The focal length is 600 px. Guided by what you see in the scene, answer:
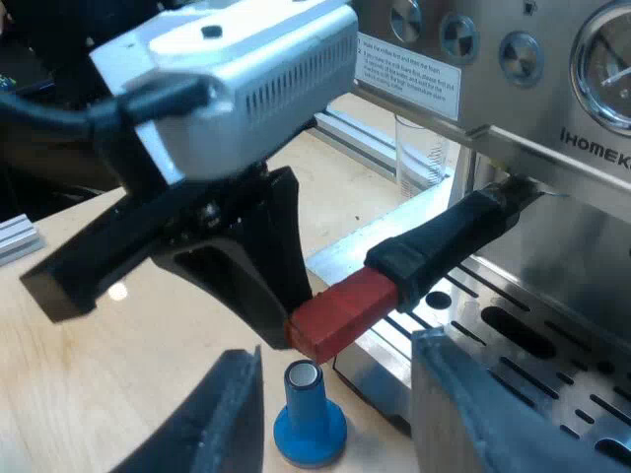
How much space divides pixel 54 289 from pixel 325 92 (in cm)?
10.3

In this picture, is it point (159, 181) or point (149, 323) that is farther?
point (149, 323)

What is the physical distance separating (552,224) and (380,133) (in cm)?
31.9

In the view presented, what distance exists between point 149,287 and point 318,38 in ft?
1.382

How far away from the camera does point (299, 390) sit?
1.214 feet

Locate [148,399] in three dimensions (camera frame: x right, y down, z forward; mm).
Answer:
(-132, 114, 454)

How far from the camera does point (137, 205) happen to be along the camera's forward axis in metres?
0.203

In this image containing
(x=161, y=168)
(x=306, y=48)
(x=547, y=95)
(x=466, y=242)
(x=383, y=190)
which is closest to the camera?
(x=306, y=48)

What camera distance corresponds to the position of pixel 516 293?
438mm

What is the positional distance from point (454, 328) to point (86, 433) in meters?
0.272

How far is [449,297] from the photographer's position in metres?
0.438

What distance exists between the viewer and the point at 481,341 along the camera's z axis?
40.5 cm

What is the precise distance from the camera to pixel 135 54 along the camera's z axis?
0.605 ft

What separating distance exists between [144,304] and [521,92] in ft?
1.282

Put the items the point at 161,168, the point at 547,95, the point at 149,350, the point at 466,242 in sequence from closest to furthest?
the point at 161,168 < the point at 547,95 < the point at 466,242 < the point at 149,350

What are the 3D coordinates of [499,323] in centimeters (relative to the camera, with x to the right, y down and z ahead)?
(12.1, 5.3, 41.7)

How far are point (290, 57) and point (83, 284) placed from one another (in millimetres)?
94

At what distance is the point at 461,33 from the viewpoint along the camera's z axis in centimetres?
25.3

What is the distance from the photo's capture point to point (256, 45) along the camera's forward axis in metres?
0.164

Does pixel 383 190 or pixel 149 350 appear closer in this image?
pixel 149 350

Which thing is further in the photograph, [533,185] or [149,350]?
[149,350]

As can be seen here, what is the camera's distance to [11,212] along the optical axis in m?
1.285

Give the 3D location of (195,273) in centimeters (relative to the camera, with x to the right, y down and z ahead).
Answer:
(-5.3, 1.1, 25.0)
